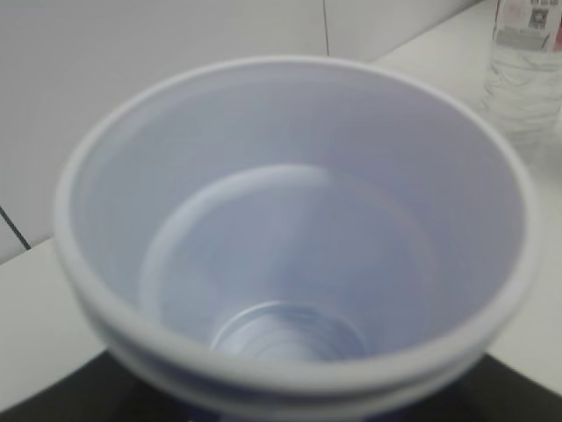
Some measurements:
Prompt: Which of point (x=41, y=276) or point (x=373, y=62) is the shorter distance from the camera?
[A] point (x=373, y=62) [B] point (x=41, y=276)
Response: B

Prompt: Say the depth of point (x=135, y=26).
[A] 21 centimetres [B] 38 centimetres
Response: B

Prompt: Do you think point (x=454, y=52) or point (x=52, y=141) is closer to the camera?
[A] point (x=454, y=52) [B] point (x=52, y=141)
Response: B

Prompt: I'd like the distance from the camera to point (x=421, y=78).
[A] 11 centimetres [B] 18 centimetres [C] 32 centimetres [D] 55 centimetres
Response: D

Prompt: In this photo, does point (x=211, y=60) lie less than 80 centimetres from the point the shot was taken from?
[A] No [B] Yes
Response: B

